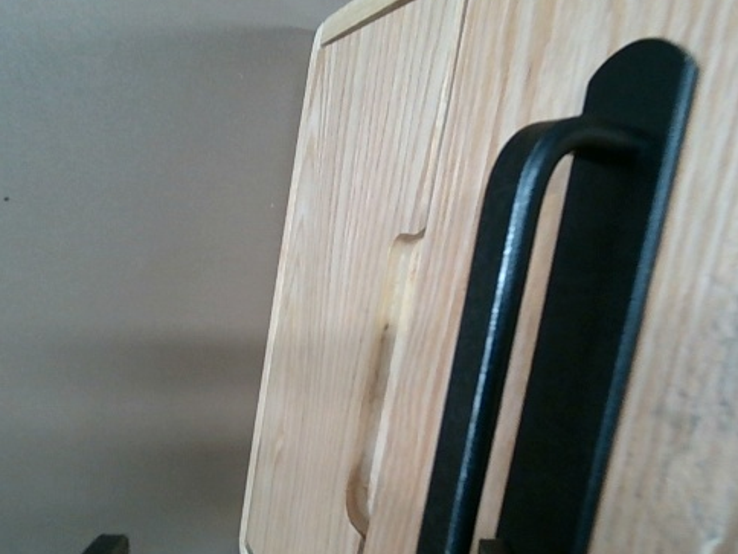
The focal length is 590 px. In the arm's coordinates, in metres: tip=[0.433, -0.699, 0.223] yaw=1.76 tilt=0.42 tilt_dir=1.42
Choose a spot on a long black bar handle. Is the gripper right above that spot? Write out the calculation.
Long black bar handle: at (481, 411)
Where the gripper would land: (179, 319)
Gap right in the image ≈ 0.029 m
Gap up in the image ≈ 0.043 m, after correcting for the viewing angle (in raw pixels, the point is below the landing spot)
Image right, in the arm's axes = (cos(yaw), sin(yaw)) = (cos(1.76), sin(1.76)) = (-0.188, 0.982)
Image up, in the arm's axes = (-sin(yaw), cos(yaw)) = (-0.982, -0.188)
Move = gap right × image right + gap up × image up = 0.029 × (-0.188, 0.982) + 0.043 × (-0.982, -0.188) = (-0.048, 0.020) m
Goal = tip + move = (0.433, -0.699) + (-0.048, 0.020) = (0.385, -0.679) m
Distance to move = √((-0.048)² + 0.020²) = 0.052 m
Lined up (within 0.02 m)? 0.052 ≥ 0.02, so no
